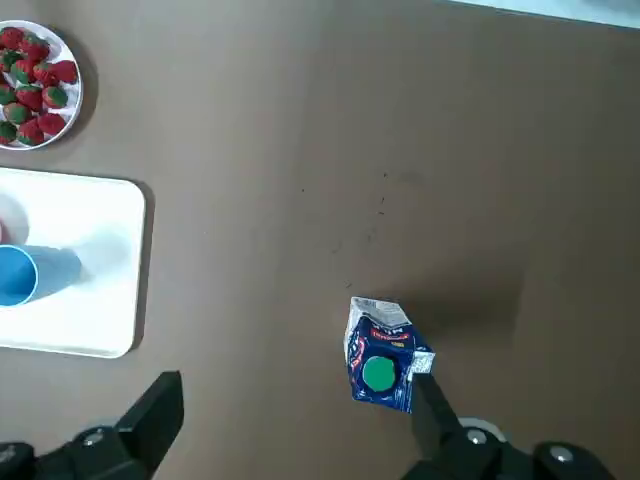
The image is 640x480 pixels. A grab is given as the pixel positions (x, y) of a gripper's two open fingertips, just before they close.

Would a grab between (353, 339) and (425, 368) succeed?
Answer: Yes

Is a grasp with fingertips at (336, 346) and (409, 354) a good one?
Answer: No

